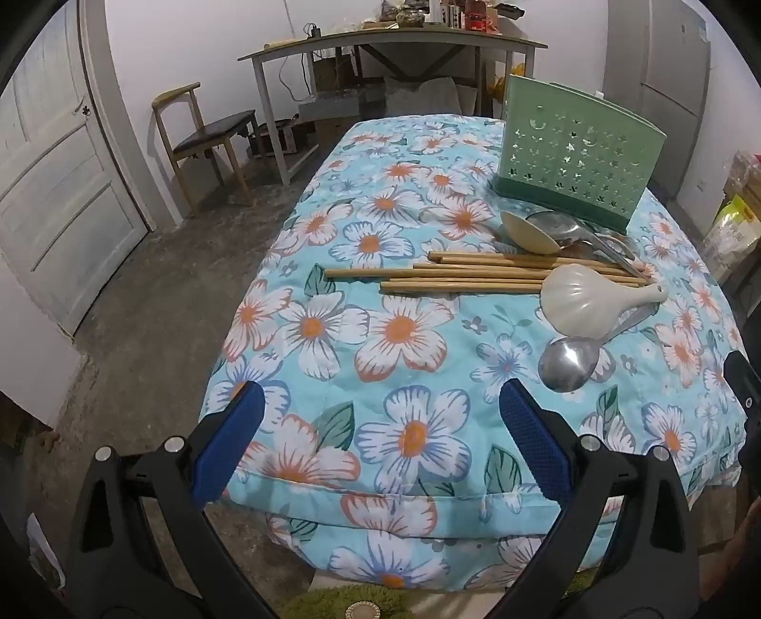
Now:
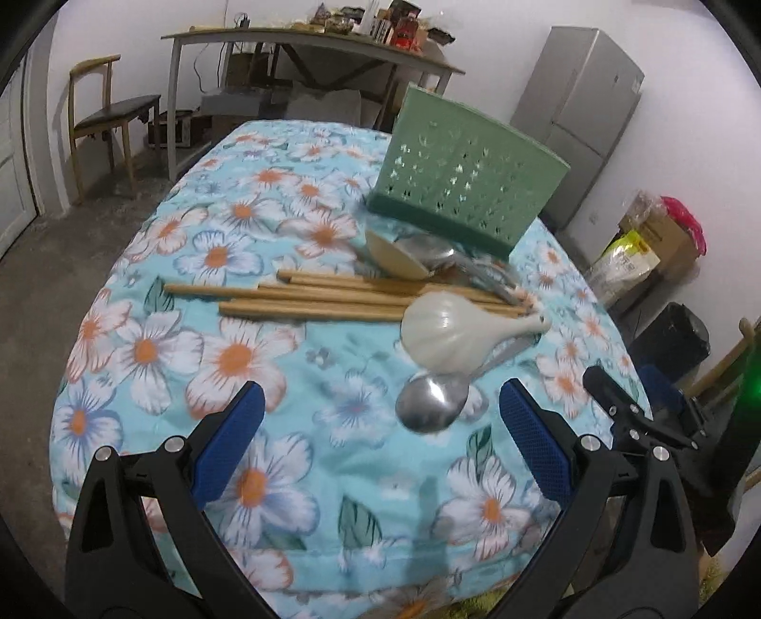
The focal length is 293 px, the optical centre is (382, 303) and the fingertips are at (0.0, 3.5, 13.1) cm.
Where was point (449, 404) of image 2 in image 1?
[582, 366]
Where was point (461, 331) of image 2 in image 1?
[590, 300]
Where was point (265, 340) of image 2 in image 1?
[424, 312]
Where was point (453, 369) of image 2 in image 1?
[585, 334]
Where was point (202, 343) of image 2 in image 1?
[368, 317]
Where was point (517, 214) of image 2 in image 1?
[628, 187]
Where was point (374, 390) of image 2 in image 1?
[521, 352]
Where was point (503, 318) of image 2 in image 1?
[626, 288]
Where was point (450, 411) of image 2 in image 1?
[583, 373]
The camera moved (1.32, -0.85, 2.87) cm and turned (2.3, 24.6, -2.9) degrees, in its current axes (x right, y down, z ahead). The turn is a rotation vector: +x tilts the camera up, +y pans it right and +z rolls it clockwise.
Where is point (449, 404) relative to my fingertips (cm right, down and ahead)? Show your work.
In image 1: (582, 366)
Lens distortion: too large to triangulate
Estimated depth: about 17.0 cm
Right of the camera: about 4.2 cm
Down from the camera: about 6.3 cm
From the fingertips = (right, down, depth) - fingertips = (4.2, 6.3, 17.0) - (0.0, 3.5, 13.1) = (4.2, 2.8, 3.9) cm
Between the fingers? no
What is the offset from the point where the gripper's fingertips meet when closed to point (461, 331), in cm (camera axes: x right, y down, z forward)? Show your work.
In image 1: (590, 300)
Lens distortion: too large to triangulate
Estimated depth: about 20.2 cm
Right of the camera: about 5.6 cm
Down from the camera: about 2.0 cm
From the fingertips = (right, down, depth) - fingertips = (5.6, 2.0, 20.2) - (0.0, 3.5, 13.1) = (5.6, -1.5, 7.1) cm
Between the fingers? no
